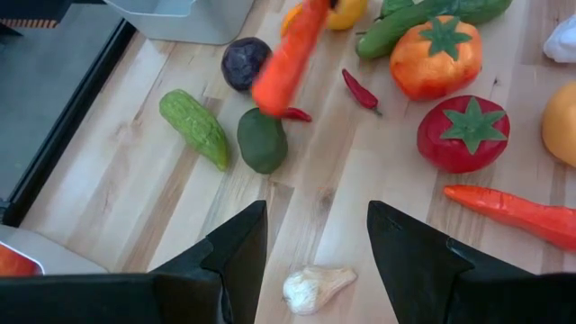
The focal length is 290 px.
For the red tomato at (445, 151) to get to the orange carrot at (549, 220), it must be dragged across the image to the right.
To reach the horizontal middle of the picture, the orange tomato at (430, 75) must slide left.
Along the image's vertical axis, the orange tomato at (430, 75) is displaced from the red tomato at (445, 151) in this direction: up.
